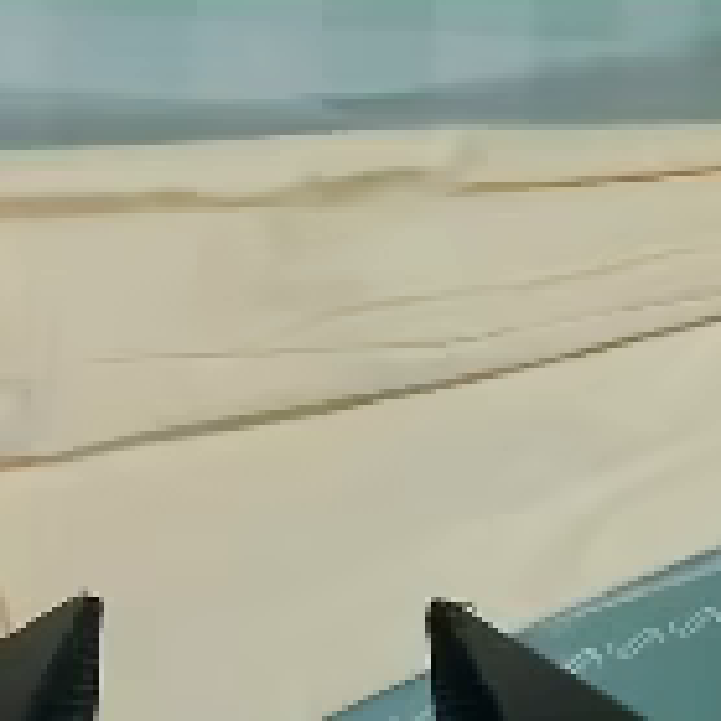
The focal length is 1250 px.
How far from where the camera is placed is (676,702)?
0.482 m

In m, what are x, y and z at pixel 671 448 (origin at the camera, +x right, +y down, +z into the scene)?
(0.110, 0.032, 0.449)

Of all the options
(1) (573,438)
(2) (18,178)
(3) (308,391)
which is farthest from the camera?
(1) (573,438)

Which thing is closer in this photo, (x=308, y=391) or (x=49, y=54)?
(x=49, y=54)

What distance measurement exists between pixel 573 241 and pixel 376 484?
0.101 m

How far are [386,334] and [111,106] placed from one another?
0.106 meters

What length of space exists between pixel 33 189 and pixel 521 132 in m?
0.155

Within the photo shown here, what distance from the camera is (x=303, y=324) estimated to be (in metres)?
0.339

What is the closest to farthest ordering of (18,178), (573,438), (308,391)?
1. (18,178)
2. (308,391)
3. (573,438)

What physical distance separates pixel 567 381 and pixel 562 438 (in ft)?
0.063

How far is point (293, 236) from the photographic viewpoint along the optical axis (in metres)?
0.332

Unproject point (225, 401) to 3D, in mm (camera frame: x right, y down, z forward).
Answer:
(-35, 11, 327)

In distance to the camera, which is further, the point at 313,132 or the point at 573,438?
the point at 573,438

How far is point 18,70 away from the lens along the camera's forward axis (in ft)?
0.916

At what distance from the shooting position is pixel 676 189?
0.425 meters

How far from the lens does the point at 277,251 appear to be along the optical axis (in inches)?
13.00

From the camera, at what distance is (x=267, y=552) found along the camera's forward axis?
34.4 cm

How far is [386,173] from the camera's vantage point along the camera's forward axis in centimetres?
34.9

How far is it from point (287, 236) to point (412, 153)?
0.046 metres

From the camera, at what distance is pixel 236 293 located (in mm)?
324

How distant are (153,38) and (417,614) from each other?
19.0 centimetres

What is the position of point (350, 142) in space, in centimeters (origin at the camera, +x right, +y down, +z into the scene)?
(-0.3, -5.8, 33.8)
